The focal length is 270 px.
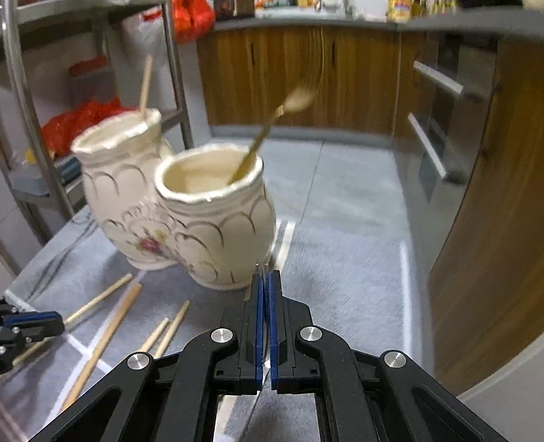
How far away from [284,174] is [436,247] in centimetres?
88.0

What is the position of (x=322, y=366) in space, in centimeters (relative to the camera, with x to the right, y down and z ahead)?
(1.4, 4.1, 6.7)

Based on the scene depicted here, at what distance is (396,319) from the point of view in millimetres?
189

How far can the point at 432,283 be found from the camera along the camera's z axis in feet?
2.115

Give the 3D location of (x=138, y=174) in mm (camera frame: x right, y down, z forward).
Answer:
(-100, -34, 183)

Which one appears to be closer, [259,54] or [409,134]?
[409,134]

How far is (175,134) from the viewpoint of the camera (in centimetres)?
135.9

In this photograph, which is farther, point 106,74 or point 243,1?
point 243,1

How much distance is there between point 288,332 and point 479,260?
50.5 centimetres

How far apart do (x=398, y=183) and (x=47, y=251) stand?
54.84 inches

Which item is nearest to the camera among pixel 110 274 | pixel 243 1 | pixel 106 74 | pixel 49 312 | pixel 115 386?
pixel 115 386

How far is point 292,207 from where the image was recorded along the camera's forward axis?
1158 millimetres

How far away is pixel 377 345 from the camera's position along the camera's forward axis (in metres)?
0.174

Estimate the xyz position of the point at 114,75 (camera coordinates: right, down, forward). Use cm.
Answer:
(-54.8, -50.6, 72.5)

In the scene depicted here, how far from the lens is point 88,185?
0.181 m

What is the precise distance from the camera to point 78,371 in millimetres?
155

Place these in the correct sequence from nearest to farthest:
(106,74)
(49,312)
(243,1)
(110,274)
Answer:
1. (49,312)
2. (110,274)
3. (106,74)
4. (243,1)

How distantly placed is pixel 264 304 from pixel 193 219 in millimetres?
93

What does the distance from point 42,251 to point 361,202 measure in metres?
1.152

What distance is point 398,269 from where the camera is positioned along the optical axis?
0.746 feet

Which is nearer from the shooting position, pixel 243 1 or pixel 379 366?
pixel 379 366

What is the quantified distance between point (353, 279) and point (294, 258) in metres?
0.058

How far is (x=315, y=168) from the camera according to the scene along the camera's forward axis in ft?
4.624
